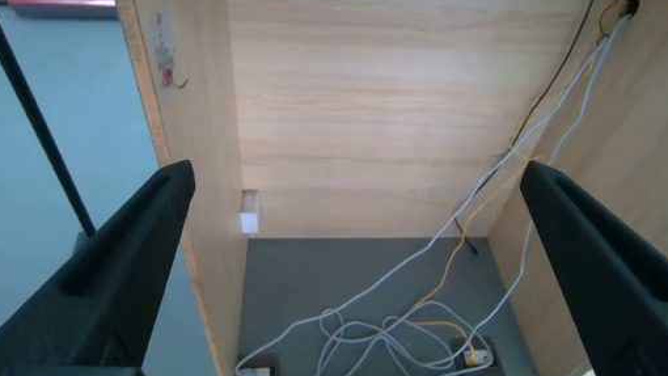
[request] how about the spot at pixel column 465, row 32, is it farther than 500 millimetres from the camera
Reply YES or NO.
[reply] YES.
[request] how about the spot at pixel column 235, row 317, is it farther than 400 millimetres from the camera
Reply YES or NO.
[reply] YES.
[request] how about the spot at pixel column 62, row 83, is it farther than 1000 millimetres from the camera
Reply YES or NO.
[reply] YES.
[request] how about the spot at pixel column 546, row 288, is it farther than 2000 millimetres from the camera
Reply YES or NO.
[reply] NO.
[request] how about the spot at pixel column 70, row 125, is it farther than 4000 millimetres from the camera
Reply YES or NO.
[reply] NO.
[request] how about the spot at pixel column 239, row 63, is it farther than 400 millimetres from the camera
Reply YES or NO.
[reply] YES.
